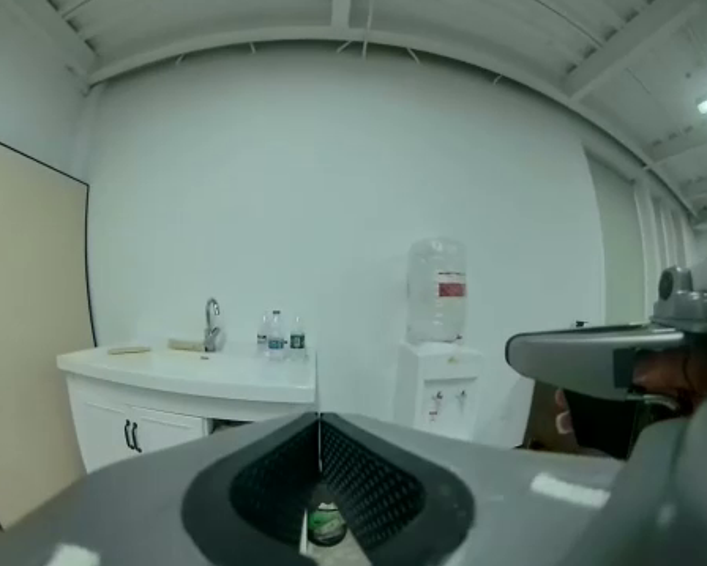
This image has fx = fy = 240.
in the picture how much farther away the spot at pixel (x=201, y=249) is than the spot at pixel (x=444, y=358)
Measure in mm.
approximately 143 mm
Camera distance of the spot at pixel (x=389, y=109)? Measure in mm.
approximately 1255 mm
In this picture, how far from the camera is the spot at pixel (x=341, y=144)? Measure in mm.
approximately 1194 mm
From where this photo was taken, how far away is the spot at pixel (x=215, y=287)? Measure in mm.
approximately 1047 mm
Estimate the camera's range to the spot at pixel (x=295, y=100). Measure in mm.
approximately 1177 mm
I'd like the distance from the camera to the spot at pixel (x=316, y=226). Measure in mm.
approximately 1144 mm
